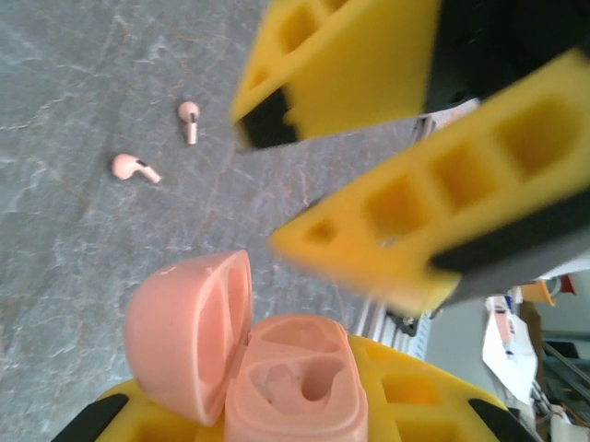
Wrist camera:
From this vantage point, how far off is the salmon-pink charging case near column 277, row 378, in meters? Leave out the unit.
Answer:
0.063
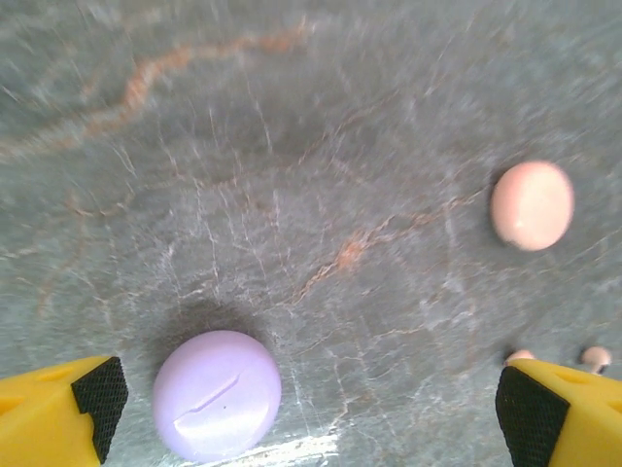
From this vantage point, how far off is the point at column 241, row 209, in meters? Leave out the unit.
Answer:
0.162
